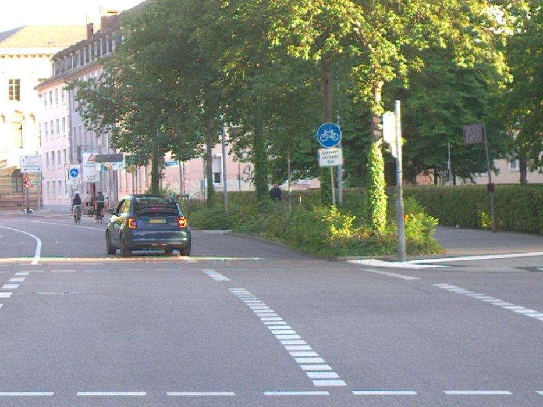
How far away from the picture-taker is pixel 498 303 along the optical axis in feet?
85.8

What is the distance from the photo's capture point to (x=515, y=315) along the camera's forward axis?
23.9 m

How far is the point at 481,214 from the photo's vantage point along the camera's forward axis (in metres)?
61.2

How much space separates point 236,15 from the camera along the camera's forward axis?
149 ft

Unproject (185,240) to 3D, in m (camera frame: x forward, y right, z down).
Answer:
(47.31, -2.04, 0.88)

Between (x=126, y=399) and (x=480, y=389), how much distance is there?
9.29ft

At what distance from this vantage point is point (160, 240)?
47290 mm

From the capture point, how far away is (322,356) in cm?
1869

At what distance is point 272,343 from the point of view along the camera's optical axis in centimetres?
2027

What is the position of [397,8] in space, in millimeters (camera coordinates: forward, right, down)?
(41879, 2639, -4052)

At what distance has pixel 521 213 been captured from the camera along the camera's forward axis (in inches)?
2202

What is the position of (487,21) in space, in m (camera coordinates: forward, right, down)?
(44.69, 4.79, -4.02)

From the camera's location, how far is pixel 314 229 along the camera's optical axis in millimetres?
51078
